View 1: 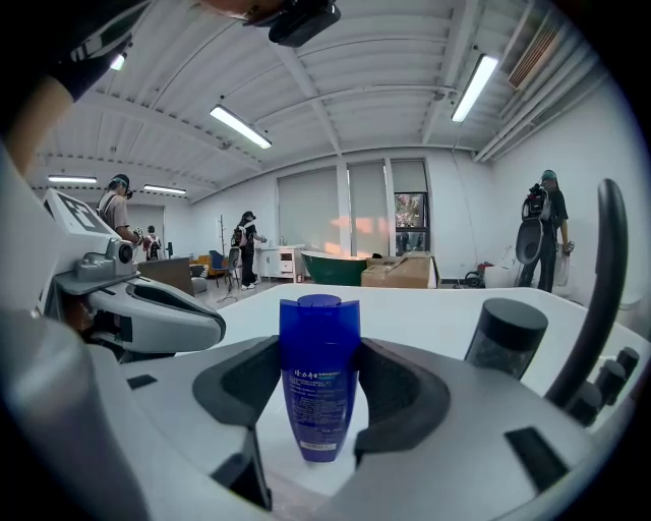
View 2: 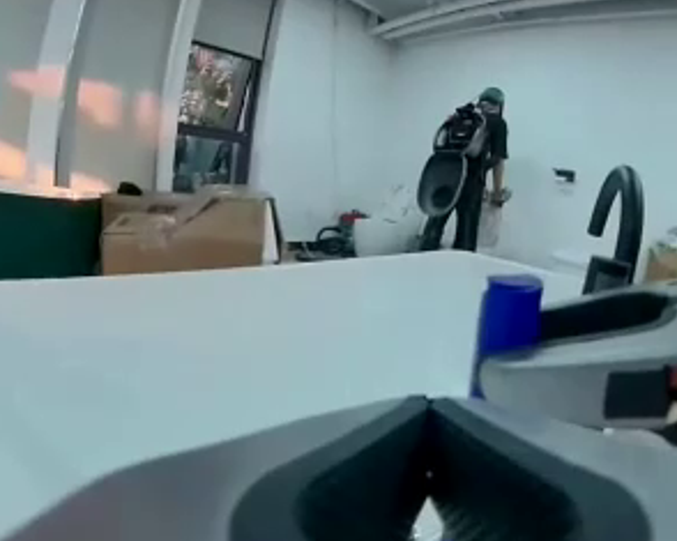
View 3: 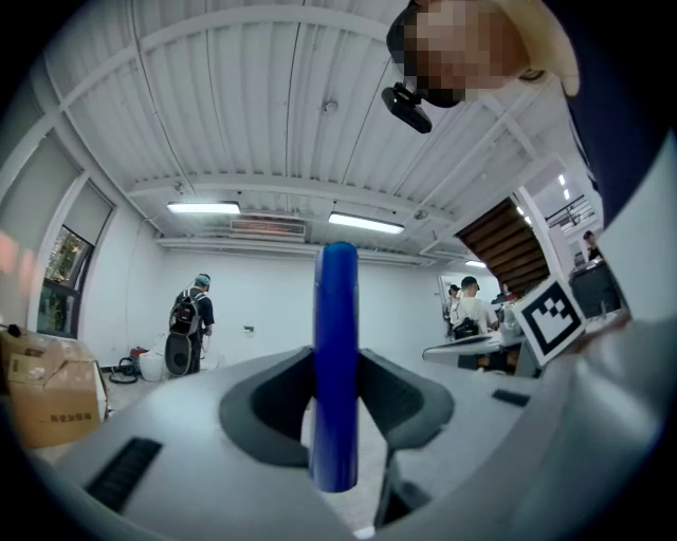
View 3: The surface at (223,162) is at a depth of 5 ft.
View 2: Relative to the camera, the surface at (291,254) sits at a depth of 11 ft.
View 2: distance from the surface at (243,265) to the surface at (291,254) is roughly 5 ft
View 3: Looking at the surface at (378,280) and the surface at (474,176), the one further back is the surface at (378,280).
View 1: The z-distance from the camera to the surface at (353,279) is 8 ft.
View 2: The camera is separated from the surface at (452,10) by 8 ft.
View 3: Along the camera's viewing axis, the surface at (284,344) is 8 ft out.
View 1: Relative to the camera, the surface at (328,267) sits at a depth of 8 ft.
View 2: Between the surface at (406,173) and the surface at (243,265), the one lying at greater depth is the surface at (406,173).
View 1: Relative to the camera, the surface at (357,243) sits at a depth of 10 ft.
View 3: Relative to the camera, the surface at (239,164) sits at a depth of 5 ft.
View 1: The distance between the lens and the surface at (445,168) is 7 ft.
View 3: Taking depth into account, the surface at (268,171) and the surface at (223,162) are 2 ft apart.
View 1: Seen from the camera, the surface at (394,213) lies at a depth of 9 ft.
